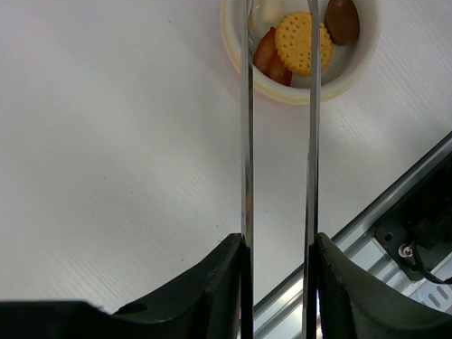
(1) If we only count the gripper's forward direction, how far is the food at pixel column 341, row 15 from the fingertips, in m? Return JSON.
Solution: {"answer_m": 0.196}
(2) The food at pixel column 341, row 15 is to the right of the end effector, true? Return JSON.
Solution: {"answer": true}
